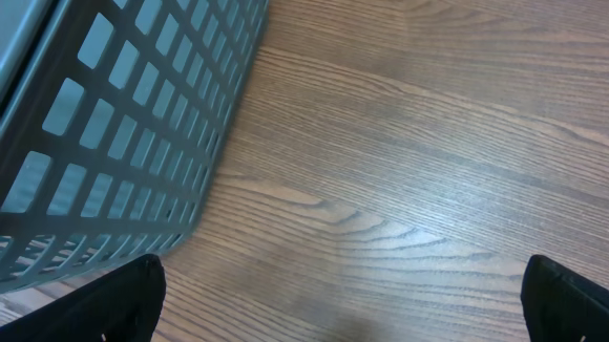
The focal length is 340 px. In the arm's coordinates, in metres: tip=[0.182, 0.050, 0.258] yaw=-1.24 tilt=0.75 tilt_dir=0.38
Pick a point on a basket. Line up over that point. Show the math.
Basket: at (131, 37)
Going straight down, the gripper lands at: (346, 262)
Error right in the image ≈ -0.116 m
Error up in the image ≈ 0.119 m
Image right, in the arm's axes = (cos(yaw), sin(yaw)) = (cos(-1.24), sin(-1.24)) = (0.325, -0.946)
Image up, in the arm's axes = (-sin(yaw), cos(yaw)) = (0.946, 0.325)
Move = error right × image right + error up × image up = -0.116 × (0.325, -0.946) + 0.119 × (0.946, 0.325) = (0.075, 0.148) m
Target = tip + move = (0.182, 0.050) + (0.075, 0.148) = (0.257, 0.198) m
Length of the move = √(0.075² + 0.148²) = 0.166 m
Lined up before the move (within 0.02 m)? 0.166 ≥ 0.02, so no
